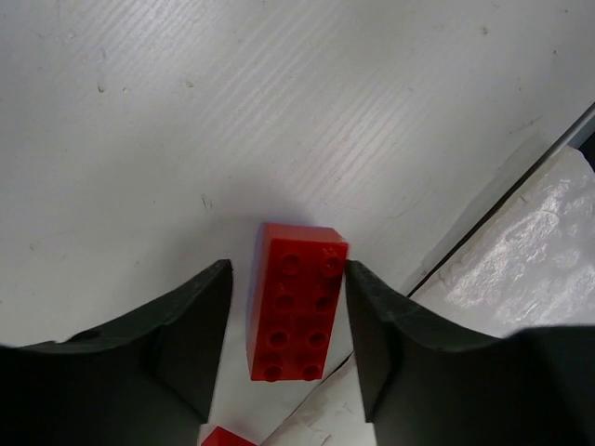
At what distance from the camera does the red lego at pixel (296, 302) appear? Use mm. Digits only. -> 142
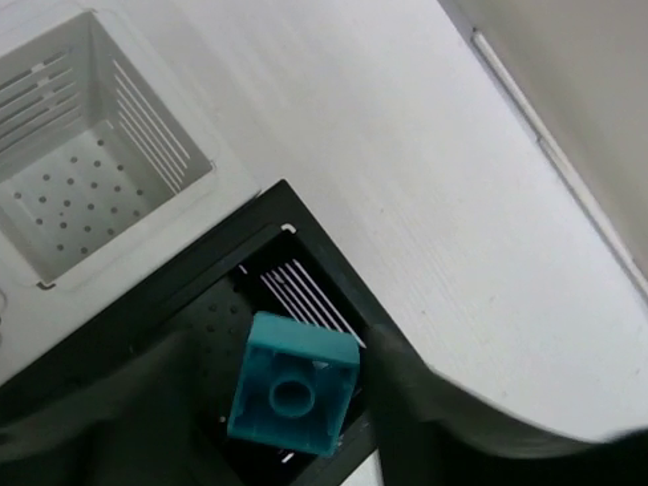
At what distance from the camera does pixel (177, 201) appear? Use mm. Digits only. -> 193
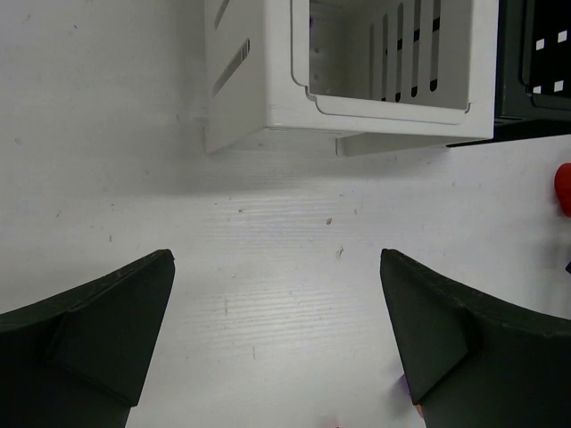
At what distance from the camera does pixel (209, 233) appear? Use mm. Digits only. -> 240
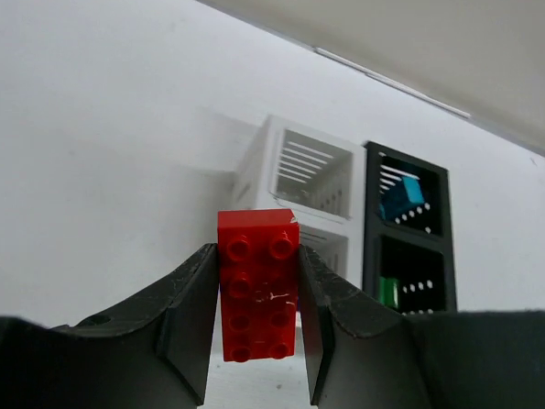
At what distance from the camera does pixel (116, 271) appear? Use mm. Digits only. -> 365
